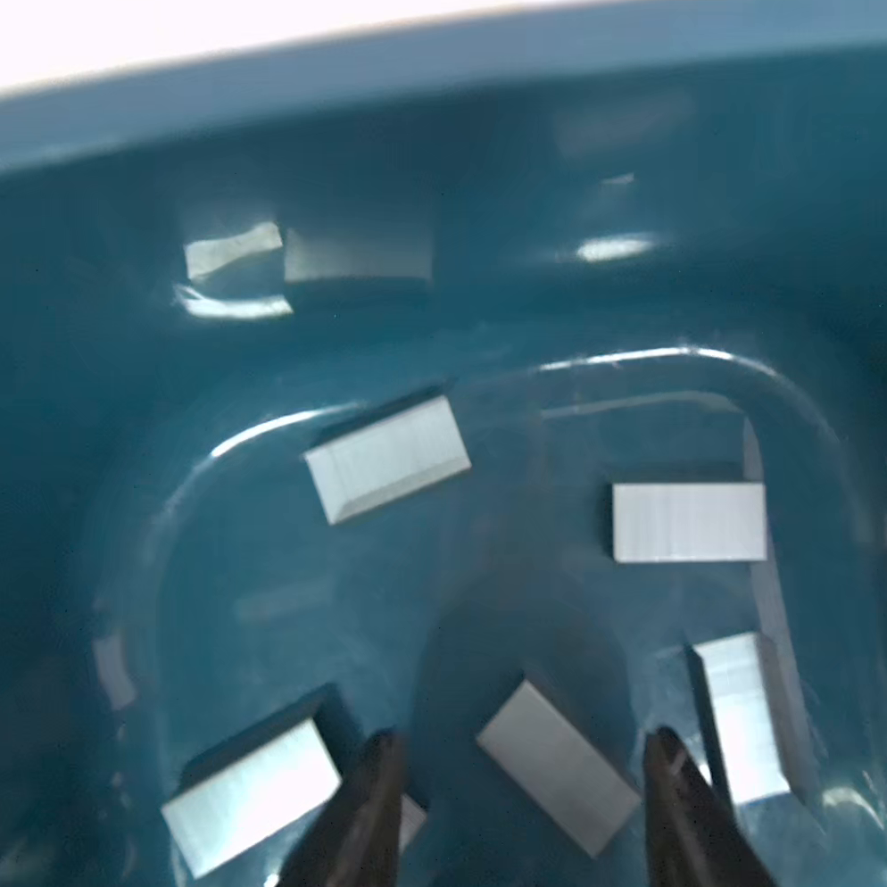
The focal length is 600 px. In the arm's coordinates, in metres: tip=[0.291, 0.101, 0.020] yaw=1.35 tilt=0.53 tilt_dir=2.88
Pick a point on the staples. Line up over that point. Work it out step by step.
Staples: pixel (389, 459)
Going straight down, the gripper lands at: (513, 741)
Error right in the image ≈ -0.021 m
Error up in the image ≈ 0.045 m
Image right, in the arm's axes = (cos(yaw), sin(yaw)) = (cos(1.35), sin(1.35)) = (0.219, 0.976)
Image up, in the arm's axes = (-sin(yaw), cos(yaw)) = (-0.976, 0.219)
Move = error right × image right + error up × image up = -0.021 × (0.219, 0.976) + 0.045 × (-0.976, 0.219) = (-0.049, -0.011) m
Goal = tip + move = (0.291, 0.101) + (-0.049, -0.011) = (0.242, 0.090) m
Distance to move = √((-0.049)² + (-0.011)²) = 0.050 m
Lined up before the move (within 0.02 m)? 0.050 ≥ 0.02, so no
